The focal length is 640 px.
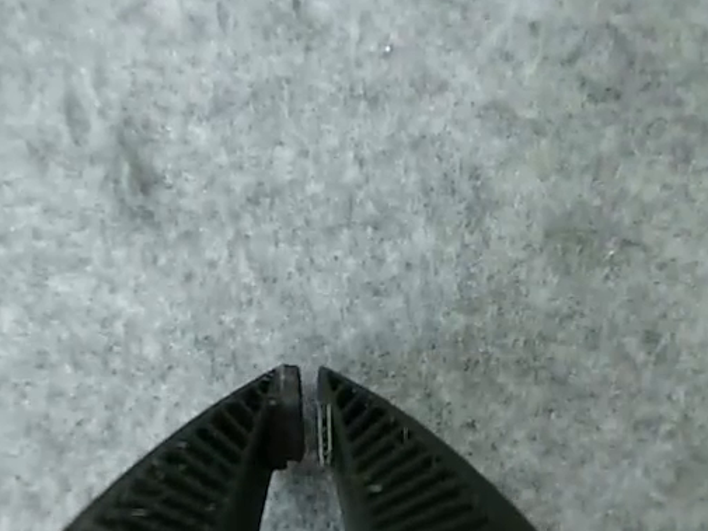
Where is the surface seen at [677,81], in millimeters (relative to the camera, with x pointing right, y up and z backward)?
(79, 45, -160)

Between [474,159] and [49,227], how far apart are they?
0.350ft

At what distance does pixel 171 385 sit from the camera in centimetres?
15.5

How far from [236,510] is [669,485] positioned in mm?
112

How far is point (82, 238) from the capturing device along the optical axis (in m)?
0.16

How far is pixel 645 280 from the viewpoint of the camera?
0.520ft

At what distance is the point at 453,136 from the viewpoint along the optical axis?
0.521 ft

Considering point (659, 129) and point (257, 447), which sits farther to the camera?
point (659, 129)

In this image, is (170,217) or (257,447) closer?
(257,447)

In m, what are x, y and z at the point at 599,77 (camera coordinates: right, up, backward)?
(0.060, 0.046, -0.160)

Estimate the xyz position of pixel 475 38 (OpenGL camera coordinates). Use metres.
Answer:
(0.030, 0.056, -0.160)

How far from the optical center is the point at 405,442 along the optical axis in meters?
0.11

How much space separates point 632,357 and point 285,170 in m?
0.10

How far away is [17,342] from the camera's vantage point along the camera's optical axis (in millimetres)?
155

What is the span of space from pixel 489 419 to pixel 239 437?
7.0 cm

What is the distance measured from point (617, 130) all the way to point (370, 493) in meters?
0.11

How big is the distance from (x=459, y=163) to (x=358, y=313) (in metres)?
0.04

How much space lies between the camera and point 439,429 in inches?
6.15

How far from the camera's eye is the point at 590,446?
0.16 meters

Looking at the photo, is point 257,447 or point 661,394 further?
point 661,394

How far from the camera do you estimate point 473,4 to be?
0.16m
